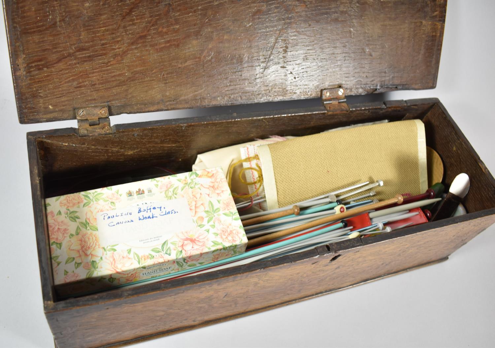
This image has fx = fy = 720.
Looking at this photo, what's the depth of the teal knitting needle near (245, 254) in inches? 33.7 in
How far is it from the embroidery canvas roll near (346, 163) over to the floral soap box near (142, 230) in inches? 11.6 in
Guess how far the floral soap box near (142, 230) is from the lens. [inches] 32.8 in
Please tell me the depth of the embroidery canvas roll near (346, 163) as seen from the camera. [inches] 37.7 in
